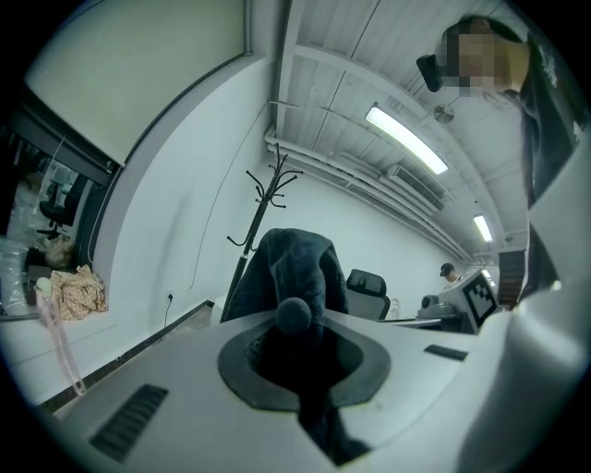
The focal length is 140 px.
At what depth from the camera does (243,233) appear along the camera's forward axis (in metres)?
2.02

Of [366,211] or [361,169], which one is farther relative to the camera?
[366,211]

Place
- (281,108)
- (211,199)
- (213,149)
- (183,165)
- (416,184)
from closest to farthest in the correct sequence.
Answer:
(183,165) → (213,149) → (211,199) → (281,108) → (416,184)

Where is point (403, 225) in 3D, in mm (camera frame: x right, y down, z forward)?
(2233, -227, 2496)

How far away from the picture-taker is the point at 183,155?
2.123 feet

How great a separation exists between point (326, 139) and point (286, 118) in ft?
2.20

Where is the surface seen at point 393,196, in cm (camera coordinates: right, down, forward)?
(162.9, -67.6, 200.4)

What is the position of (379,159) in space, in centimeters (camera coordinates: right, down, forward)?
(129.6, -119.9, 180.6)

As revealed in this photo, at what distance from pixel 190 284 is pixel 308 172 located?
2.27 meters

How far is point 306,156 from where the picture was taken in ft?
6.32

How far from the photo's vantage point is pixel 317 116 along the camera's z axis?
4.968 feet

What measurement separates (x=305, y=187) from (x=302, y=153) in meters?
0.54

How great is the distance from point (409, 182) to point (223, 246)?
2.97 m

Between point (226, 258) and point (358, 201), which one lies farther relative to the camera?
point (358, 201)

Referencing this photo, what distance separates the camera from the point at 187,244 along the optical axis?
104.9cm

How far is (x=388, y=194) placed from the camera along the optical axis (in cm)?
202.0

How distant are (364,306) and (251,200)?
2.01m

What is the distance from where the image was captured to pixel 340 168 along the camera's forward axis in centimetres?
186.7

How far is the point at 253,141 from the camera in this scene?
1.51 meters

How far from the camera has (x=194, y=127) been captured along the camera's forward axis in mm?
606

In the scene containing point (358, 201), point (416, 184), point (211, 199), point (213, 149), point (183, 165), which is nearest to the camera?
point (183, 165)

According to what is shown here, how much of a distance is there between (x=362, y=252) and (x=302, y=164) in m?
1.81

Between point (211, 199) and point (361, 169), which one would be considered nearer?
point (211, 199)
